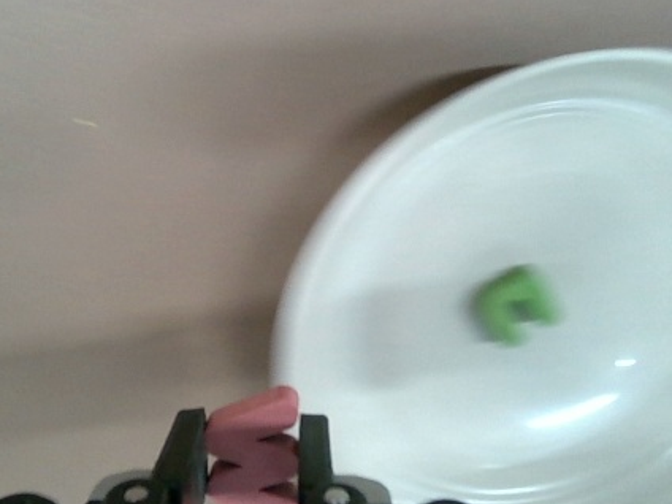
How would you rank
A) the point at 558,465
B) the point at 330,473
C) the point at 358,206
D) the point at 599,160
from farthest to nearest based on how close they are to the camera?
the point at 558,465 > the point at 599,160 > the point at 358,206 > the point at 330,473

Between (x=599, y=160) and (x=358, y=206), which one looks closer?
(x=358, y=206)

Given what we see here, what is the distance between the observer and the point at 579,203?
21.5 centimetres

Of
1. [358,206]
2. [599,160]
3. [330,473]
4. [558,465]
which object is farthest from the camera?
[558,465]

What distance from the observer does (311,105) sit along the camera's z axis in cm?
19.4

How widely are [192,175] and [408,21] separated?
0.274ft

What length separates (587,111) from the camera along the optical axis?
19.8 cm

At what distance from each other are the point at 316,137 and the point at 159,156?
0.167ft

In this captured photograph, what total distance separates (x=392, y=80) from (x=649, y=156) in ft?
0.299

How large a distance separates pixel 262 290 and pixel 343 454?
0.068 m

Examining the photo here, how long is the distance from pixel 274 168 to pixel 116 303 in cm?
7.3

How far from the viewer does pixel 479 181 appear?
206 mm

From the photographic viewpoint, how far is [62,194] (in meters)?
0.192

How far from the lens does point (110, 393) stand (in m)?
0.222

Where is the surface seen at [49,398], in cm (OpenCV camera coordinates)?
(-10.5, 5.4, 21.9)

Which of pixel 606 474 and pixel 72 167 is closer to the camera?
pixel 72 167

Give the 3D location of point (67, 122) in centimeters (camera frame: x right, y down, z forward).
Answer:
(-8.4, -4.0, 18.4)

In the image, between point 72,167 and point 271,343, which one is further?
point 271,343

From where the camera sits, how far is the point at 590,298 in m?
0.231

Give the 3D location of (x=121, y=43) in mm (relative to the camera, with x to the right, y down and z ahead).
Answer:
(-65, -63, 178)

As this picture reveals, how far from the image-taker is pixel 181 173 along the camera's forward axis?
0.195 m

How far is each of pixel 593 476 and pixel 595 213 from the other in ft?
0.373

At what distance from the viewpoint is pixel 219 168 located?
19.7cm
